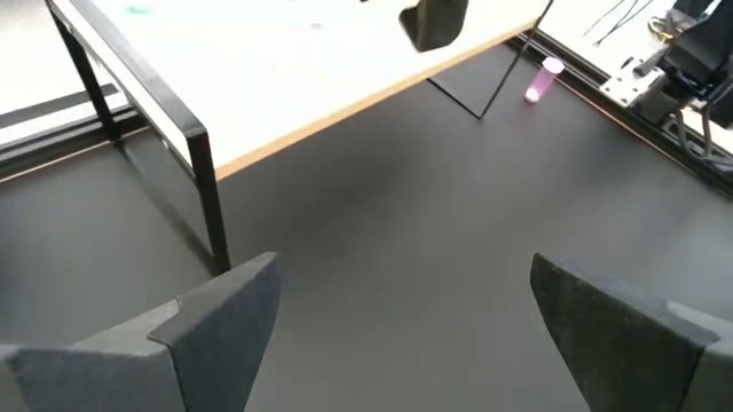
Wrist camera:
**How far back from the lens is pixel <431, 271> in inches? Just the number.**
14.5

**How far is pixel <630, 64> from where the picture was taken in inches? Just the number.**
25.6

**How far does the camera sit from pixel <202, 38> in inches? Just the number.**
10.6

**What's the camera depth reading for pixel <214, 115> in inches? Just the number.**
9.0

